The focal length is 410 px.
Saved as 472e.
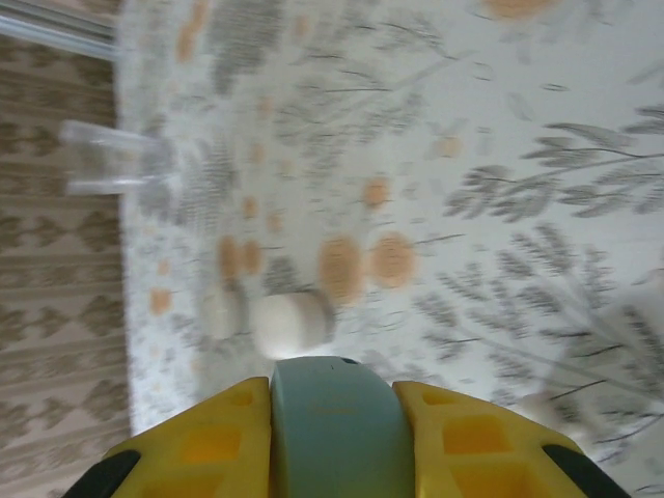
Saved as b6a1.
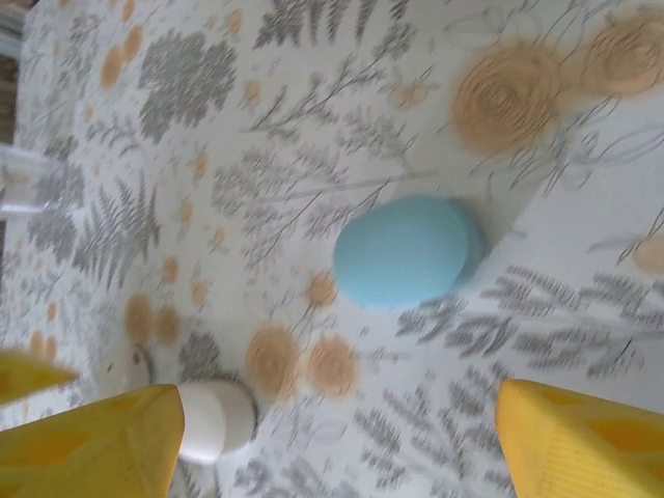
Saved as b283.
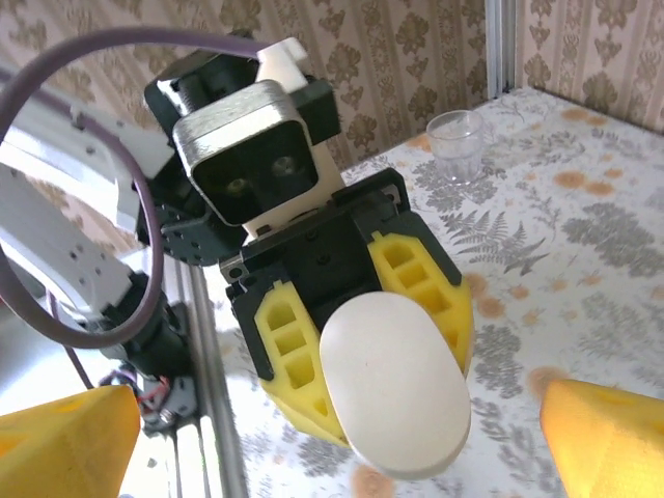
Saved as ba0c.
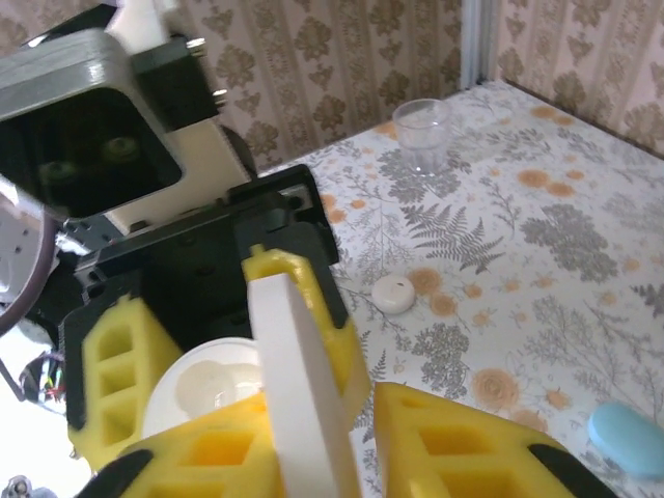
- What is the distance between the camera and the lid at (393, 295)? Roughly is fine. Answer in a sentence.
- The lid at (393, 295) is at a depth of 46 centimetres.
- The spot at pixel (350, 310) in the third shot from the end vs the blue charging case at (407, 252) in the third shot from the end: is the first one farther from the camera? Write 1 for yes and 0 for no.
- 1
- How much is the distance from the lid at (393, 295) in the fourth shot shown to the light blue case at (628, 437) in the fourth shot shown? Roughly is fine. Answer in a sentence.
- The straight-line distance between the lid at (393, 295) in the fourth shot shown and the light blue case at (628, 437) in the fourth shot shown is 24 centimetres.
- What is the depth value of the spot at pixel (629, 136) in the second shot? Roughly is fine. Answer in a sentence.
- The picture puts the spot at pixel (629, 136) in the second shot at a depth of 13 centimetres.
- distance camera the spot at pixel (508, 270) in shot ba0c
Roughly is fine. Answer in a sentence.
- The spot at pixel (508, 270) in shot ba0c appears at a camera distance of 48 centimetres.
